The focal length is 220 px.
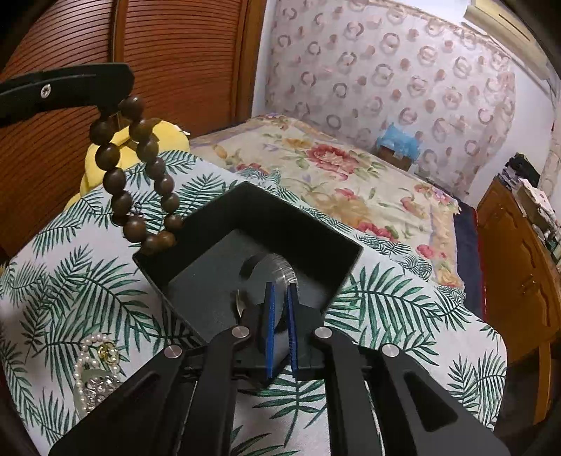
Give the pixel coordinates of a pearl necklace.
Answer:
(85, 364)

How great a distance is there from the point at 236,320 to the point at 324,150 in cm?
108.4

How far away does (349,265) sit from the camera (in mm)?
164

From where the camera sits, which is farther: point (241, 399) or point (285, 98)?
point (285, 98)

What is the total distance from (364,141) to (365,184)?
1.10 meters

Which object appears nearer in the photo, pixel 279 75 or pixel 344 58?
pixel 344 58

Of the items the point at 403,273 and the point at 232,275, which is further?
the point at 403,273

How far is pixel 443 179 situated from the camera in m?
1.47

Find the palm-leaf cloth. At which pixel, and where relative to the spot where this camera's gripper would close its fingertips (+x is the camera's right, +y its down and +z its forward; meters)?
(403, 308), offset (0.128, 0.038, 0.060)

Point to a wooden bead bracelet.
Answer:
(139,175)

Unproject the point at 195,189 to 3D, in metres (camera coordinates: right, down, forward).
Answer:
(-0.115, -0.065, 0.277)

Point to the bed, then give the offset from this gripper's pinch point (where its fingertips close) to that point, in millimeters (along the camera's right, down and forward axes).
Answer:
(333,165), offset (257, -380, 848)

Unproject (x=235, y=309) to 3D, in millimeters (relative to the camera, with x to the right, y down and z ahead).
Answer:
(-37, 62, 173)

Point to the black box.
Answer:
[315, 242]

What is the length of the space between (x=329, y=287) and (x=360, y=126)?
1920mm

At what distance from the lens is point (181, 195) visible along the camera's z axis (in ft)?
0.89

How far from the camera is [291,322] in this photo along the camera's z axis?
8.8 cm

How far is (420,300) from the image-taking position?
0.640ft

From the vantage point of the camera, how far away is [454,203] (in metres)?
0.95

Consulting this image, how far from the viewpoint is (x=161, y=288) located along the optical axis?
0.17 m

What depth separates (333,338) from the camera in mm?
75

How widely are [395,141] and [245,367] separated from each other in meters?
1.95
